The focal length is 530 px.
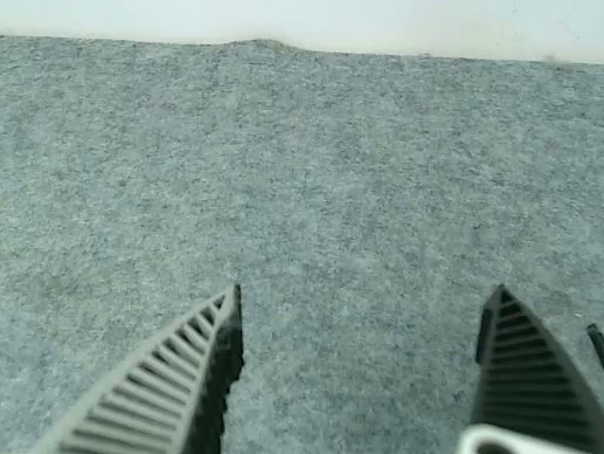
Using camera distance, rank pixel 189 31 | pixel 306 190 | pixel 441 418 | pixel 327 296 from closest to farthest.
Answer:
1. pixel 441 418
2. pixel 327 296
3. pixel 306 190
4. pixel 189 31

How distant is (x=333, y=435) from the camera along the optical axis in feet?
0.659

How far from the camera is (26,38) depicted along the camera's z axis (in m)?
0.331

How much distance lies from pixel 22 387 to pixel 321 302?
123 mm

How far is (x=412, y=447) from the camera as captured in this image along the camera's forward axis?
0.200m

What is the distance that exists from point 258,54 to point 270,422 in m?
0.223

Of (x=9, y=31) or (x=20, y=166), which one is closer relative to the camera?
(x=20, y=166)

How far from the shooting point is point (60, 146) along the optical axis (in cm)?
27.9

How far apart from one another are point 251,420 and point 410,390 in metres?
0.063

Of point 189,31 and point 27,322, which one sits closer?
point 27,322

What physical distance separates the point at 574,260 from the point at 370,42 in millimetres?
184

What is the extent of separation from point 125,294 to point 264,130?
118 mm

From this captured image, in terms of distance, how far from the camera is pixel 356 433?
20.2cm

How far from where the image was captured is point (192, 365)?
0.306 ft

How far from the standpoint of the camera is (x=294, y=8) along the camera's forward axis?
1.092 ft

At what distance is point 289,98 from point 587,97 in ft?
0.594

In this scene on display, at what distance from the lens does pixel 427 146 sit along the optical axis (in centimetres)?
29.1

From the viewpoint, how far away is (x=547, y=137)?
0.299 m

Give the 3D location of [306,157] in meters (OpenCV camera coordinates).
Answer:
(0.003, -0.037, 0.282)

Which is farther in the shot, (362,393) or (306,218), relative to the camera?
(306,218)

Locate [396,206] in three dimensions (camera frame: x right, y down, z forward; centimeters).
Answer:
(4.8, -1.0, 26.6)

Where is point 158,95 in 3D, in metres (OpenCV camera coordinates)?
(-0.084, -0.077, 0.305)

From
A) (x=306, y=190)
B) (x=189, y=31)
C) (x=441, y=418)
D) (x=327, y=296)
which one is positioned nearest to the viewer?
(x=441, y=418)
